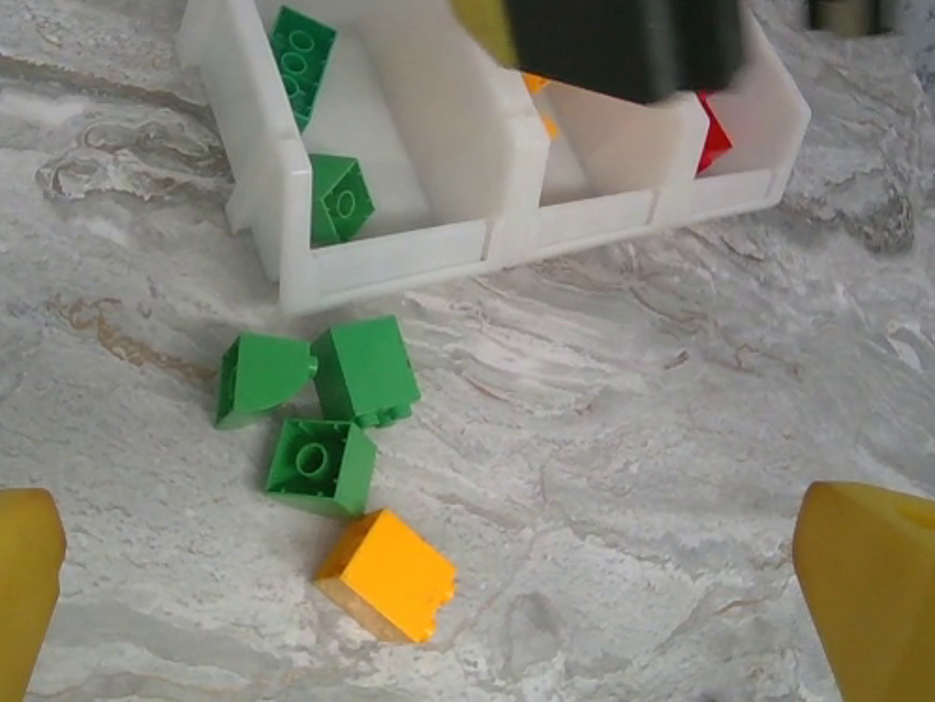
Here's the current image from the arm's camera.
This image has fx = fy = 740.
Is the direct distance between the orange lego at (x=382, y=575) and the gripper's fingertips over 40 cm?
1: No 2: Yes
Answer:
1: No
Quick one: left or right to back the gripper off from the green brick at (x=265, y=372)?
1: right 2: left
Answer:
1: right
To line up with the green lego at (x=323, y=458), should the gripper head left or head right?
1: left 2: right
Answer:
1: left
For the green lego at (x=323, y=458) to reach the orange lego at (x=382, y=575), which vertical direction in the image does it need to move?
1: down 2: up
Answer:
1: down
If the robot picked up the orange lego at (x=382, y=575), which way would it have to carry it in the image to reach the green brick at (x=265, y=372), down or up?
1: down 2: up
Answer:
2: up
